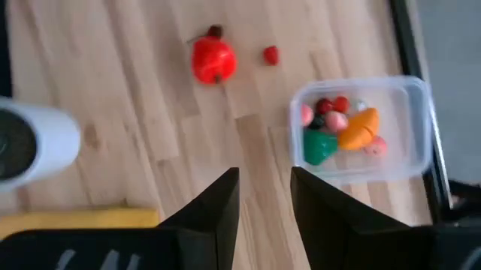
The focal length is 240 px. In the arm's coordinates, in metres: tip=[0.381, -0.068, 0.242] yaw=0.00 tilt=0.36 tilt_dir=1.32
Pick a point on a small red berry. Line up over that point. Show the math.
Small red berry: pixel (271, 52)
Where the gripper would land: (236, 146)
Gap right in the picture ≈ 0.047 m
Gap up in the picture ≈ 0.133 m
Picture right, in the arm's axes = (cos(yaw), sin(yaw)) = (cos(0.00), sin(0.00)) = (1.000, 0.000)
Picture up, in the arm's axes = (-sin(yaw), cos(yaw)) = (0.000, 1.000)
Move = gap right × picture right + gap up × picture up = 0.047 × (1.000, 0.000) + 0.133 × (0.000, 1.000) = (0.047, 0.133) m
New position = tip + move = (0.381, -0.068) + (0.047, 0.133) = (0.428, 0.065) m
Distance to move = √(0.047² + 0.133²) = 0.141 m
Lined up to begin with (within 0.02 m)? 0.141 ≥ 0.02, so no
